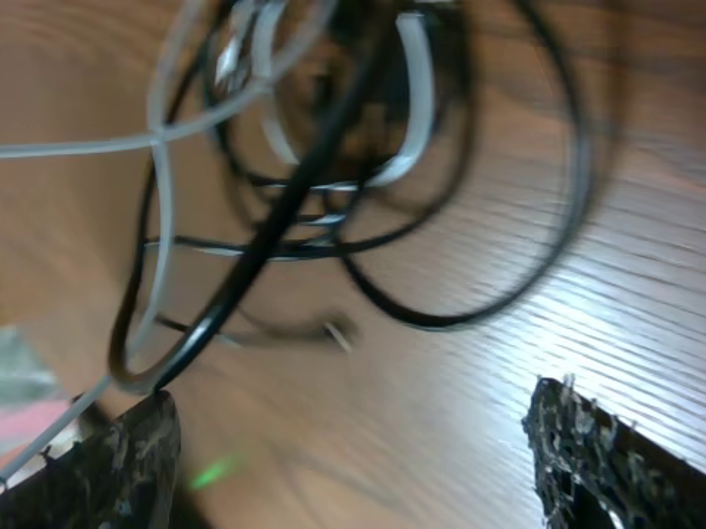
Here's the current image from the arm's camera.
depth to the surface at 400,324	204 millimeters.
d(the surface at 22,199, the surface at 408,112)	537 millimeters.
the surface at 2,119 depth from viewpoint	502 millimeters.
the surface at 15,438 vs the surface at 653,163 farther	The surface at 15,438.
foreground pick, the surface at 491,369 vs the surface at 22,199	The surface at 491,369.
